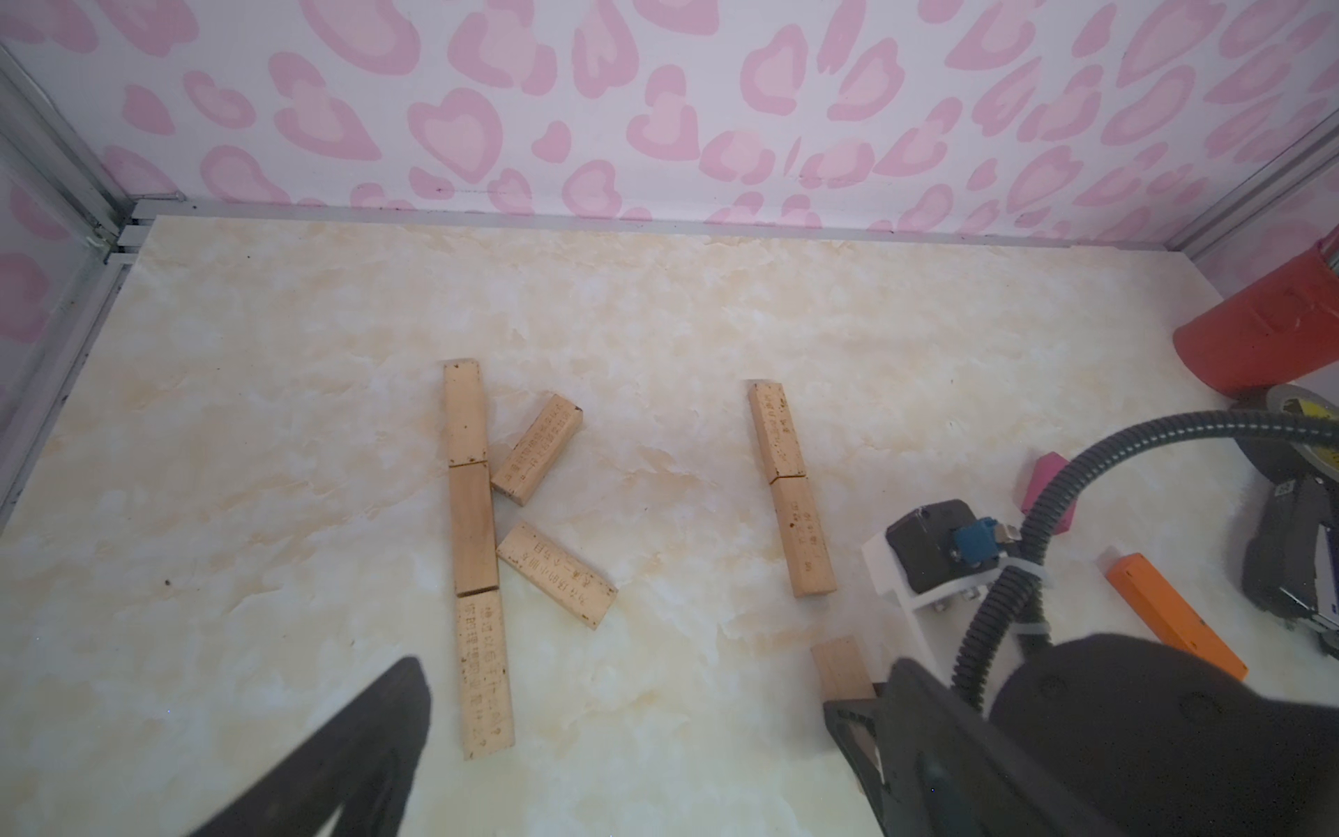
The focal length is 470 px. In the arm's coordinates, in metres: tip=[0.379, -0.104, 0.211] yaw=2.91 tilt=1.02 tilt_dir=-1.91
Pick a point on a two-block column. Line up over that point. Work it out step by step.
Two-block column: at (789, 486)
Going straight down, the gripper lands at: (592, 706)
Offset right in the picture ~ 0.131 m
Offset up in the picture ~ 0.127 m
Picture right, in the arm's axes = (cos(yaw), sin(yaw)) = (cos(2.91), sin(2.91)) = (-0.973, 0.230)
Picture up, in the arm's axes = (-sin(yaw), cos(yaw)) = (-0.230, -0.973)
Move = offset right * picture right + offset up * picture up = 0.131 * (-0.973, 0.230) + 0.127 * (-0.230, -0.973) = (-0.157, -0.093) m
New position = tip + move = (0.379, -0.104) + (-0.157, -0.093) = (0.222, -0.197) m
Length of the move = sqrt((-0.157)**2 + (-0.093)**2) = 0.182 m
Lined up before the move (within 0.02 m)? 0.182 >= 0.02, so no
